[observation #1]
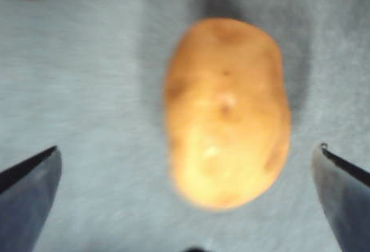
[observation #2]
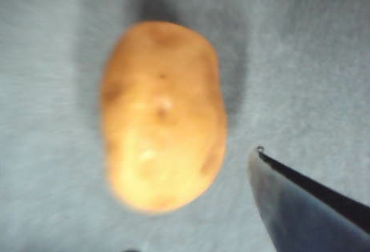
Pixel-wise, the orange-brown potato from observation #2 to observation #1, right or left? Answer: right
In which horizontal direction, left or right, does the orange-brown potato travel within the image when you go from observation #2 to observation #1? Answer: right
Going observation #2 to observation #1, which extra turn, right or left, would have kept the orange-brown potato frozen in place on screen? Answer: right
